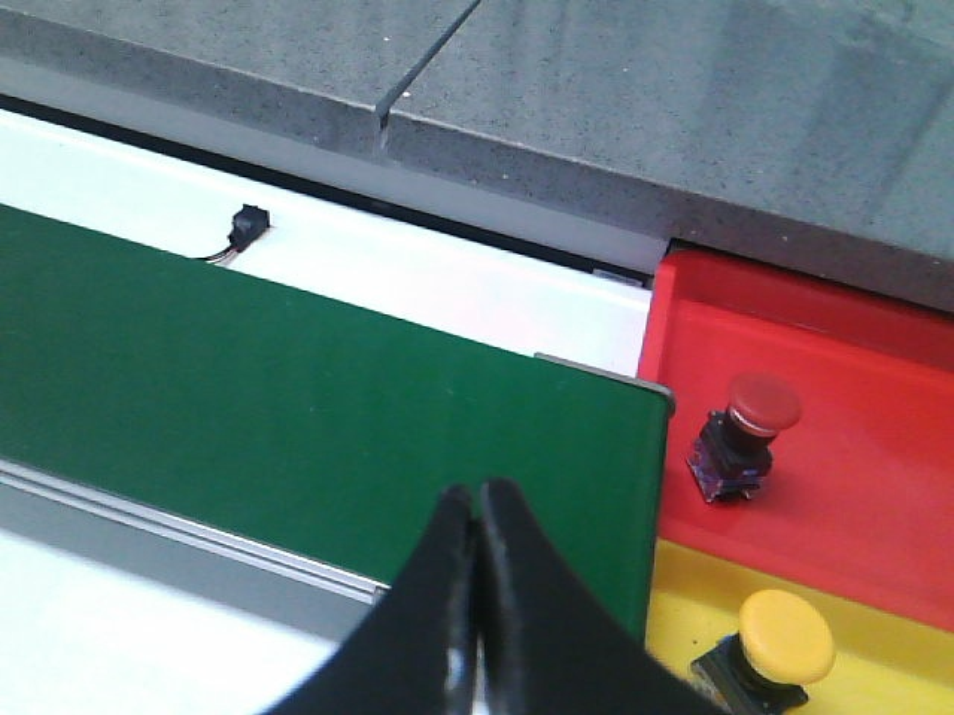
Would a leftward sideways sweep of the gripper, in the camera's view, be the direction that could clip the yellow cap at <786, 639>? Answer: No.
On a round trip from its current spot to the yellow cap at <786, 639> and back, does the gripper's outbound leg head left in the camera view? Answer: No.
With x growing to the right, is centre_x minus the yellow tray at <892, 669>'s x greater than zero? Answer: No.
